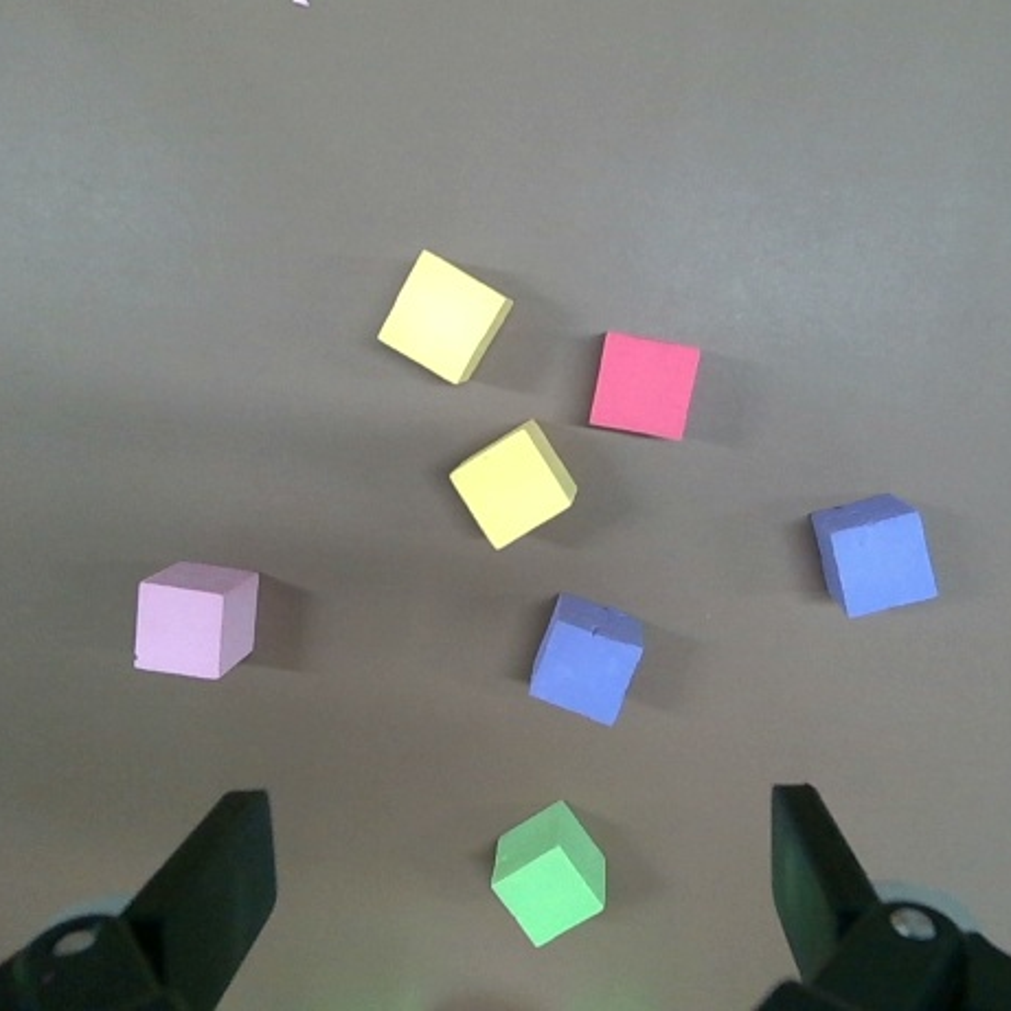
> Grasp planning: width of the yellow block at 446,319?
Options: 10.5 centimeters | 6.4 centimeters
6.4 centimeters
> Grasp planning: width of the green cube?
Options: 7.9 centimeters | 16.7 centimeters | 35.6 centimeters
7.9 centimeters
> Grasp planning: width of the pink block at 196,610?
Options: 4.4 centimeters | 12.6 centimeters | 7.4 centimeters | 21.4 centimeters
7.4 centimeters
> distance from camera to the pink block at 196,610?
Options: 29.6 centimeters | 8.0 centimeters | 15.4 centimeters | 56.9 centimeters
56.9 centimeters
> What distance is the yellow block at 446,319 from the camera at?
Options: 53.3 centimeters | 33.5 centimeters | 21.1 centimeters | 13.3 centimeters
53.3 centimeters
